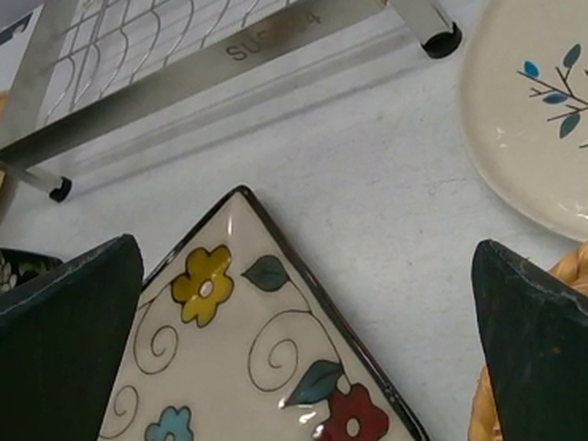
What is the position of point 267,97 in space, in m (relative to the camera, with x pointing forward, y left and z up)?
(0.438, 0.019, 0.087)

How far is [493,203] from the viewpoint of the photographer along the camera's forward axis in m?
0.29

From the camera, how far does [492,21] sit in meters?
0.32

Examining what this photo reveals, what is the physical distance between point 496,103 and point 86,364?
0.24 m

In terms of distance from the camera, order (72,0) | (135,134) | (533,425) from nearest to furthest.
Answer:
1. (533,425)
2. (135,134)
3. (72,0)

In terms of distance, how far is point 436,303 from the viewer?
0.948 ft

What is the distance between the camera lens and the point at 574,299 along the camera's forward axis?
0.10 meters

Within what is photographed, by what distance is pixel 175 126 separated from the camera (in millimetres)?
501

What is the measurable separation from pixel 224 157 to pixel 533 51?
22.4 centimetres

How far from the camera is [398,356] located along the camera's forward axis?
0.957 feet

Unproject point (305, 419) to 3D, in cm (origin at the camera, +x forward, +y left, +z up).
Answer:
(29.8, -0.6, -9.3)

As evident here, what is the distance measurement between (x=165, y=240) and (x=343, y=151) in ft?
0.50

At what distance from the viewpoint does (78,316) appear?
117 mm

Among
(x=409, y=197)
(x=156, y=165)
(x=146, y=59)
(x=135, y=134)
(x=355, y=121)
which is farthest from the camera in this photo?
(x=146, y=59)

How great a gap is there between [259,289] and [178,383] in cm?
7.3

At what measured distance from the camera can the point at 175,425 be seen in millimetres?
352

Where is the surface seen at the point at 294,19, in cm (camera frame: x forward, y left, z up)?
(33.9, 0.0, 11.1)

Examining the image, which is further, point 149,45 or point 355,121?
point 149,45

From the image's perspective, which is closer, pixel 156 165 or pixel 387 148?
pixel 387 148

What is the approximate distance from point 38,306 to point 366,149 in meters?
0.27

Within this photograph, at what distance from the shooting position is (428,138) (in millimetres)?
331

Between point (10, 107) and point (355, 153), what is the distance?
351 millimetres

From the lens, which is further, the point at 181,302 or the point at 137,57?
the point at 137,57
